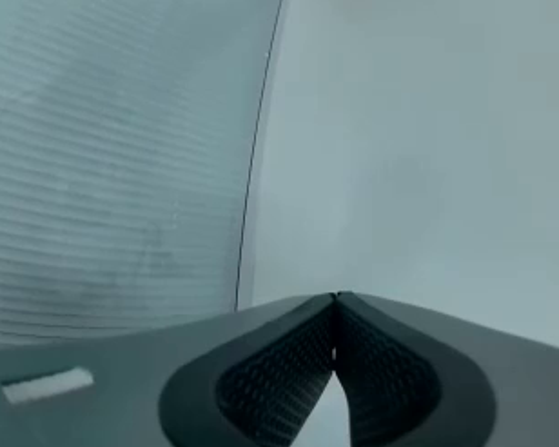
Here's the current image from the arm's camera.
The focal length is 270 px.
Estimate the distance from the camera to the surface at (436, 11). Approximately 0.535 m.
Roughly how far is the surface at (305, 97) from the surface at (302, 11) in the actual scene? Best guess: 0.317 m.
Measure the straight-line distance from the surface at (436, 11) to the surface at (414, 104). Just about 0.305 m.
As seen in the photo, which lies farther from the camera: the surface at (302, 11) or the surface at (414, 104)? The more distant is the surface at (302, 11).
